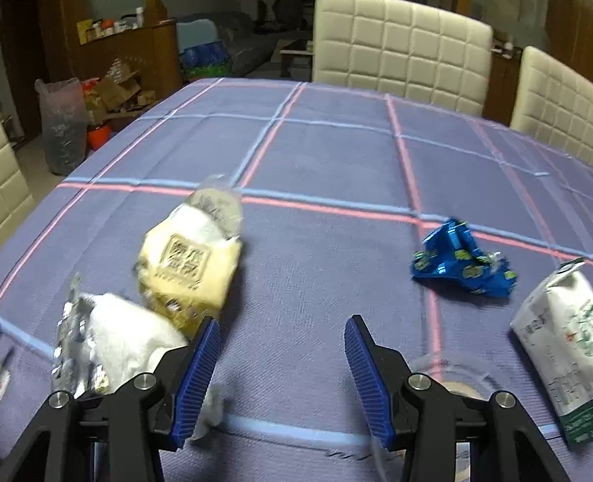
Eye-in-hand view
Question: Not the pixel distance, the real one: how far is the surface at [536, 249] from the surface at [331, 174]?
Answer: The estimated distance from the surface at [331, 174] to the surface at [536, 249] is 208 millimeters.

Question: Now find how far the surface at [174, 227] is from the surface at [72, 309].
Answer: The straight-line distance between the surface at [72, 309] and the surface at [174, 227] is 73 millimeters.

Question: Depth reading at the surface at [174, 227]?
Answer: Relative to the camera, the surface at [174, 227] sits at a depth of 151 millimeters.

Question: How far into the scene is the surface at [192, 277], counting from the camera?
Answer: Looking through the camera, the surface at [192, 277] is about 138 millimeters away.

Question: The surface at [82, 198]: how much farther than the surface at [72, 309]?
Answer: The range offset of the surface at [82, 198] beyond the surface at [72, 309] is 111 millimeters.

